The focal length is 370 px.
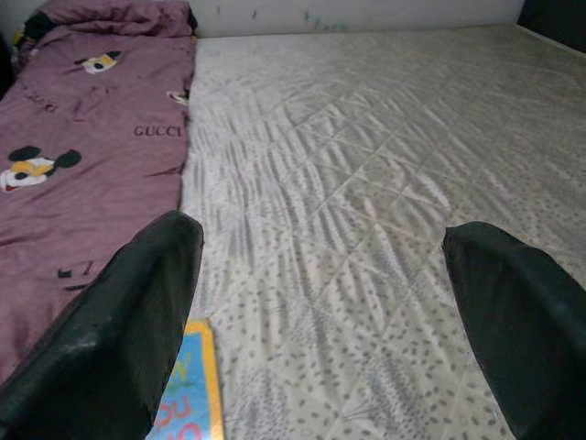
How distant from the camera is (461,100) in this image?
3.047ft

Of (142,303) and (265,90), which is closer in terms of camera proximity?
(142,303)

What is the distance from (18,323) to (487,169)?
29.57 inches

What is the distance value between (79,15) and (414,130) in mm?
991

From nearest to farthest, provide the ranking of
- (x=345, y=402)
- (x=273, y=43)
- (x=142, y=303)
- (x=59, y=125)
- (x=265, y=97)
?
(x=142, y=303)
(x=345, y=402)
(x=59, y=125)
(x=265, y=97)
(x=273, y=43)

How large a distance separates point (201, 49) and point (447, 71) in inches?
28.86

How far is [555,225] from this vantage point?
0.591 m

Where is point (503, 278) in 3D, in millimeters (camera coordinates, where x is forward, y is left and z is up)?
(76, -43, -13)

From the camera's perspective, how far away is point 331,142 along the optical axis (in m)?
0.758

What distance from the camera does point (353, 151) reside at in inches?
28.99

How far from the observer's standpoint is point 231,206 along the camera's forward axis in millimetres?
612

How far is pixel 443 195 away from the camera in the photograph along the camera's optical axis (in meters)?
0.641

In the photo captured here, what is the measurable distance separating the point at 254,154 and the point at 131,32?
687 mm

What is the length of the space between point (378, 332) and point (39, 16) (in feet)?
4.093

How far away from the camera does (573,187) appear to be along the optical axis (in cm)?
67.3

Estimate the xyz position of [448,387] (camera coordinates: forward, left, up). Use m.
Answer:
(0.400, -0.165, -0.183)

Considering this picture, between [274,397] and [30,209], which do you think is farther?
[30,209]

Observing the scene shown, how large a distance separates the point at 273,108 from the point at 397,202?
0.398 meters

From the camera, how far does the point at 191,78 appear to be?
975mm

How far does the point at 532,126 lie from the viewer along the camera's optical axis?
84.2 centimetres

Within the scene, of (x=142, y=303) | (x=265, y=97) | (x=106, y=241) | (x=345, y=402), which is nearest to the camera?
(x=142, y=303)

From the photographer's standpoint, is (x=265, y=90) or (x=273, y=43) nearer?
(x=265, y=90)

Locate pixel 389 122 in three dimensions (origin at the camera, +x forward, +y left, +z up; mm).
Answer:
(828, -212, 209)
